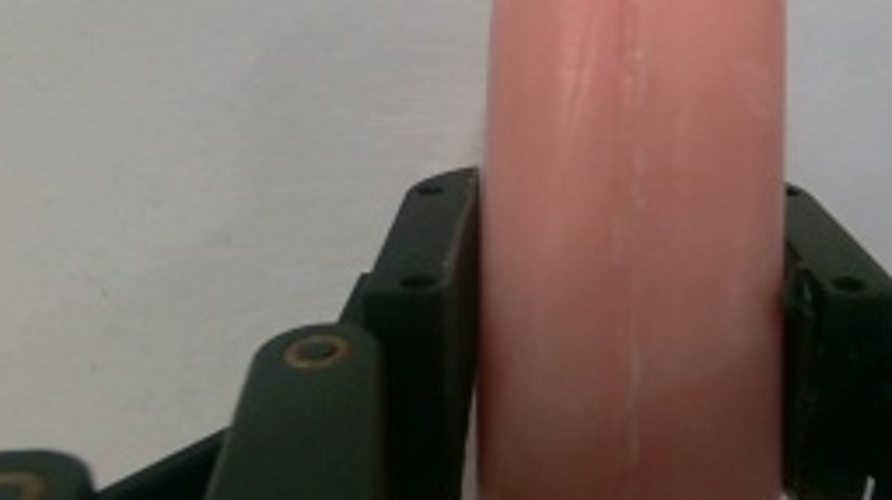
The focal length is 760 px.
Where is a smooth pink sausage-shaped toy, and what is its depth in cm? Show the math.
Position in the image: (631, 222)
Opposite edges: (485, 283), (779, 287)
Size in the image = √((779 - 485)² + (287 - 283)²) = 294 px
Physical size ≈ 3.2 cm
Depth = focal length · physical size / size in the image = 760 · 3.2 / 294 = 8.3 cm
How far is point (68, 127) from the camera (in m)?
0.12
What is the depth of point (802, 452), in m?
0.08
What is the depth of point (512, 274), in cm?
8.1
